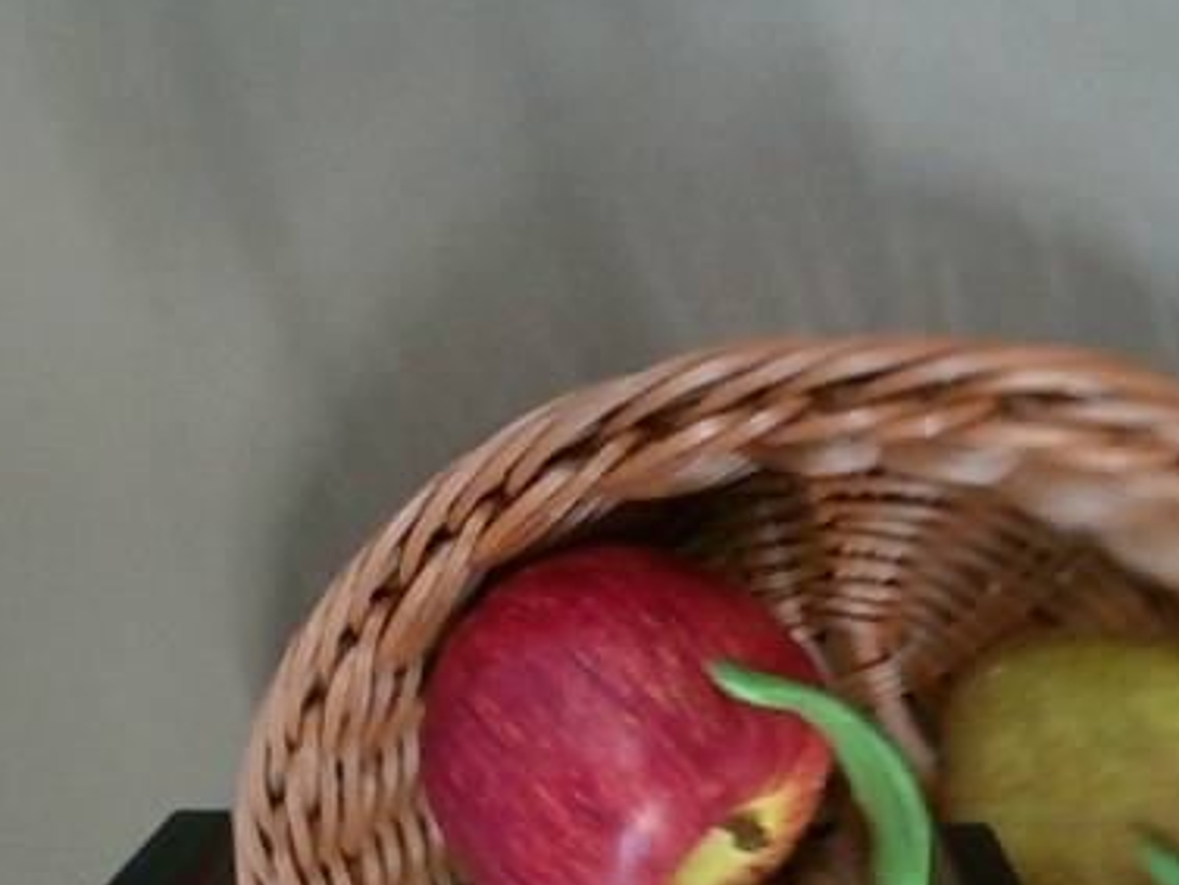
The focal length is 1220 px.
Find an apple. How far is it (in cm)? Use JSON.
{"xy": [611, 799], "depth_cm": 19.6}
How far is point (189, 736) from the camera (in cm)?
29.4
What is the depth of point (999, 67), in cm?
23.8
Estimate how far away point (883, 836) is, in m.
0.20
